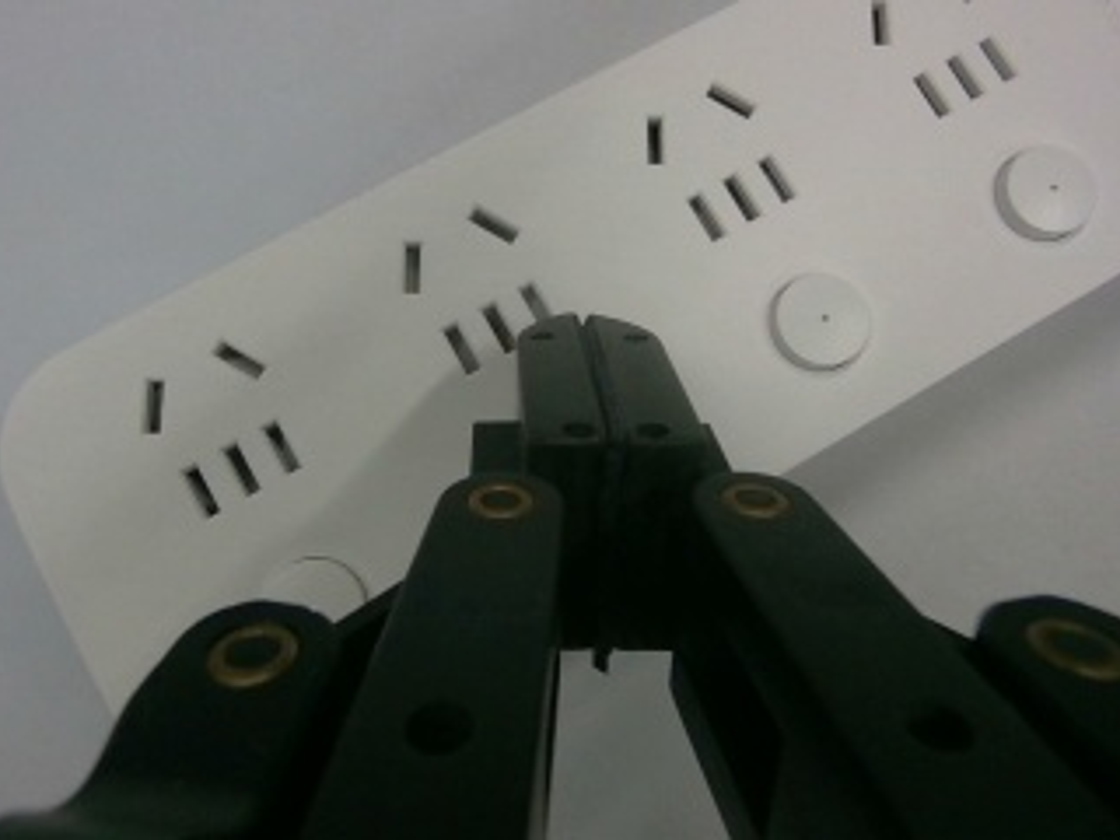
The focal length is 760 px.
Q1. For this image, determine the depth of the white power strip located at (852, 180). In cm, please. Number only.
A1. 11.6

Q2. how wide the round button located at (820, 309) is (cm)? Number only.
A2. 1.5

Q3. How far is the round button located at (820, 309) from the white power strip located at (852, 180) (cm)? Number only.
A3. 2.2

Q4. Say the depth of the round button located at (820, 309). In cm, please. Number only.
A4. 11.1

